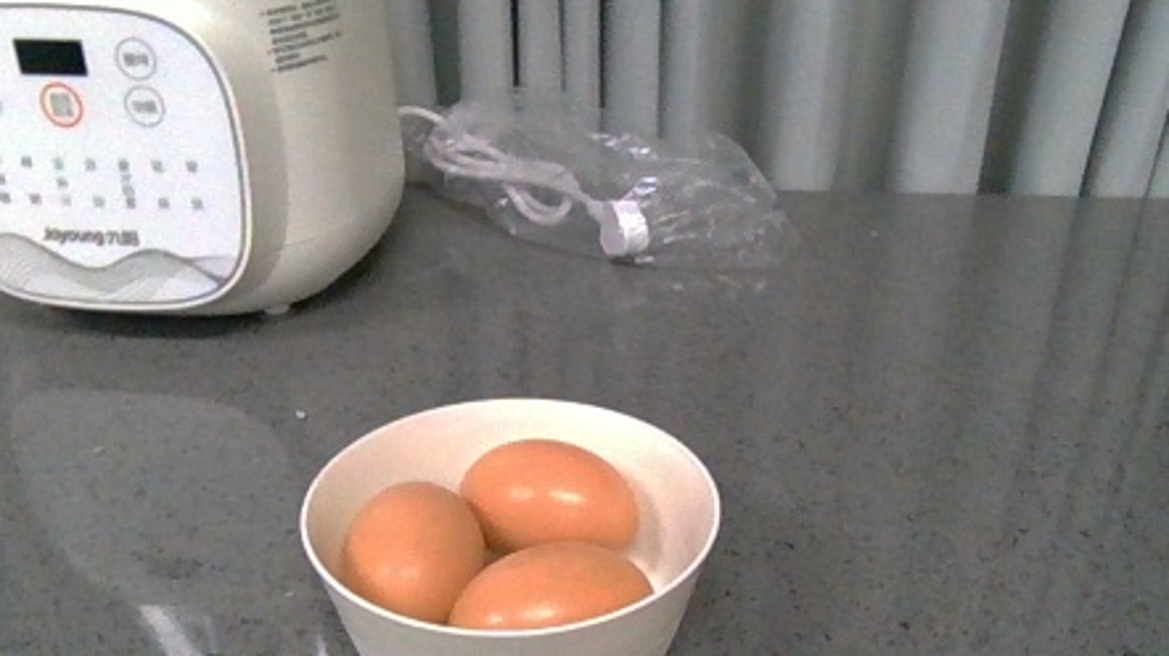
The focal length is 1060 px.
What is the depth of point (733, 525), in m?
0.37
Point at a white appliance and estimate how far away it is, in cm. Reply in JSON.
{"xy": [152, 80], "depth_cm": 43.0}
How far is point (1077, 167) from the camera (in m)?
0.71
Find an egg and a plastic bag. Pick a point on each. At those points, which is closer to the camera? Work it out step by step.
Egg: at (556, 583), depth ≈ 27.4 cm
Plastic bag: at (567, 183), depth ≈ 61.1 cm
Depths: 27.4 < 61.1
Closer: egg
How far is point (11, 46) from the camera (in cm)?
42.6
